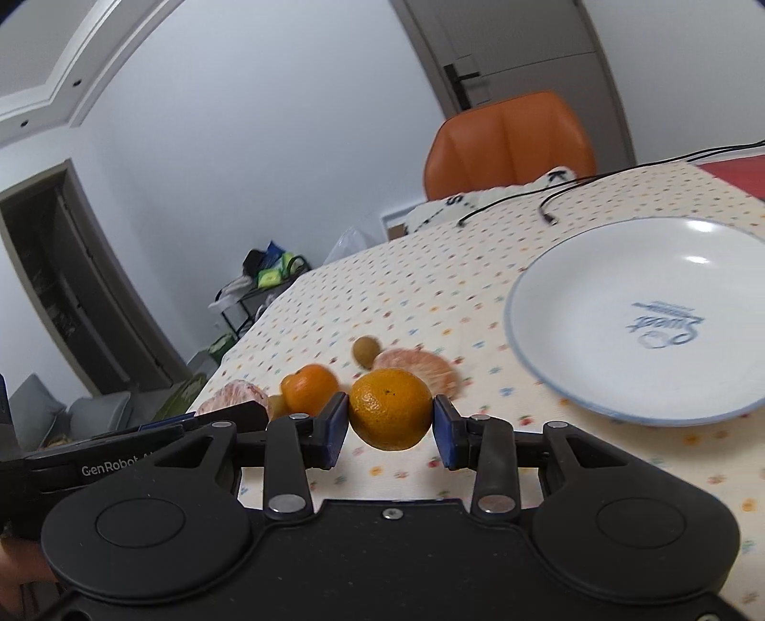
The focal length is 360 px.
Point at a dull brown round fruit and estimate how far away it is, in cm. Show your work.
Position in the image: (367, 347)
Opposite edges: (358, 363), (373, 336)
Apparent size = √((373 − 358)² + (363 − 336)²) = 31 px
Physical size ≈ 2.6 cm
Distance from the camera = focal length × physical size / apparent size = 360 × 2.6 / 31 = 30.2 cm
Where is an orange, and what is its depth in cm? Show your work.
Position in the image: (391, 404)
Opposite edges: (390, 368), (390, 450)
Apparent size = 450 − 368 = 82 px
Physical size ≈ 3.1 cm
Distance from the camera = focal length × physical size / apparent size = 360 × 3.1 / 82 = 13.6 cm
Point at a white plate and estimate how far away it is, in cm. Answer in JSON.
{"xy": [641, 320], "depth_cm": 19.6}
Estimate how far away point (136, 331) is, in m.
2.321
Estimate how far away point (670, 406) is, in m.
0.135
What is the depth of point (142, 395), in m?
2.689
